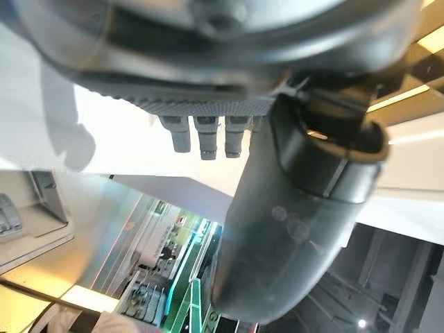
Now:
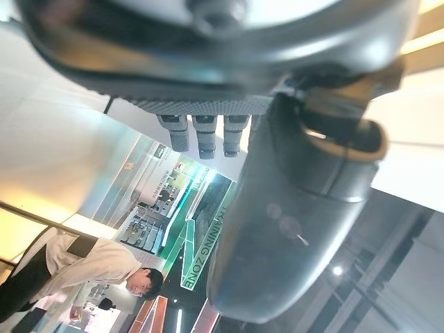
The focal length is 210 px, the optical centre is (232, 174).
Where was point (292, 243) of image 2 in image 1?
on the gripper
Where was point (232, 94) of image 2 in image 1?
on the gripper
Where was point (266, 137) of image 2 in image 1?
on the gripper
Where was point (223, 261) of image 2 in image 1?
on the gripper
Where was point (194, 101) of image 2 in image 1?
on the gripper
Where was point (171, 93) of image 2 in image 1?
on the gripper
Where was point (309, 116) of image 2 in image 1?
on the gripper
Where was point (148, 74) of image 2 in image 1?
on the gripper
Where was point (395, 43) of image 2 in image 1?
on the gripper
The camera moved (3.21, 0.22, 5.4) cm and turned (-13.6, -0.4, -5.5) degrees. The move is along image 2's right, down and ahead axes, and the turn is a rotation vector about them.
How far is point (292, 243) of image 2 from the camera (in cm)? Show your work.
Same point in image 1: it moves with the camera, so can't triangulate
Depth by eye ≈ 6.8 cm
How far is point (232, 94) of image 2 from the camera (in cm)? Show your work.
Same point in image 1: it moves with the camera, so can't triangulate
Depth by eye ≈ 6.1 cm
